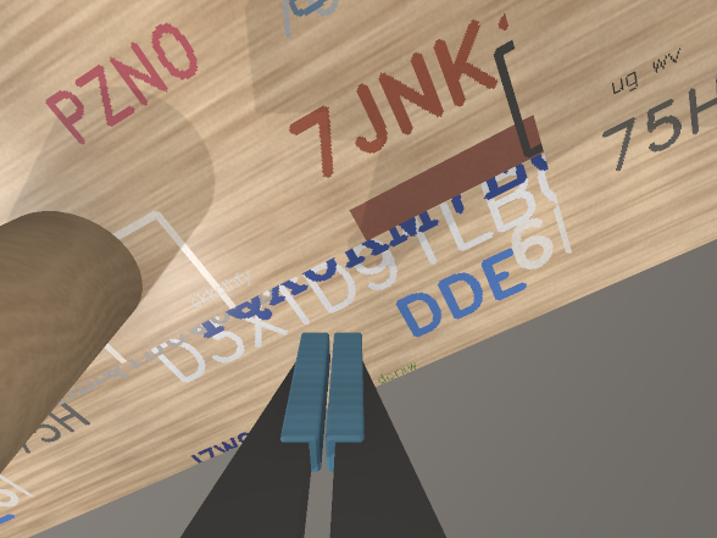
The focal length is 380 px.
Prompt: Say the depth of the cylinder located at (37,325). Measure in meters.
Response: 0.068 m from the camera.

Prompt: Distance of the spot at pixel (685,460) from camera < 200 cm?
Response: Yes.

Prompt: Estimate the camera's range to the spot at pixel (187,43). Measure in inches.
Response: About 3.0 in from the camera.

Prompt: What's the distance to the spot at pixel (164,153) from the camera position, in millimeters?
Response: Roughly 87 mm.

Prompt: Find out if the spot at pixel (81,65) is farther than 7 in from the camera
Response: No.

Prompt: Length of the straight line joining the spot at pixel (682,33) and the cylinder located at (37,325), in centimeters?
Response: 14.2 cm

